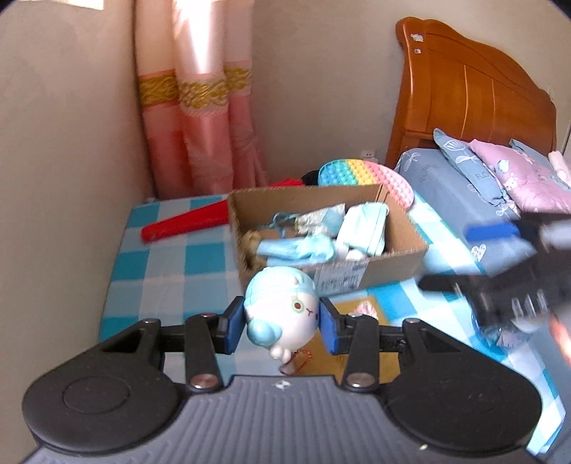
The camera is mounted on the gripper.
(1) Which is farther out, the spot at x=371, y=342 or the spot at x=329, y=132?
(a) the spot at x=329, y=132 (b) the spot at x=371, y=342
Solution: (a) the spot at x=329, y=132
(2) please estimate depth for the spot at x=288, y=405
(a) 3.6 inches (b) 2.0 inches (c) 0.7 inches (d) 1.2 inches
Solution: (b) 2.0 inches
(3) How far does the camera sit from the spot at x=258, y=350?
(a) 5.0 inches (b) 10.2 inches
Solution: (b) 10.2 inches
